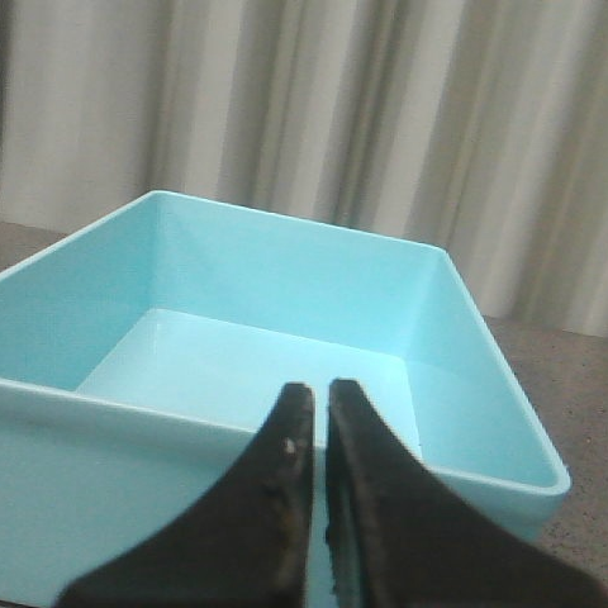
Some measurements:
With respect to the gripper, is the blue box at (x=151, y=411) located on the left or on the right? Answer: Left.
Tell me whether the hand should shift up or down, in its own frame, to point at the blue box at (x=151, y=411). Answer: Down.
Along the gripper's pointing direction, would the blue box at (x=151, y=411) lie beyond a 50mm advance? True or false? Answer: True.
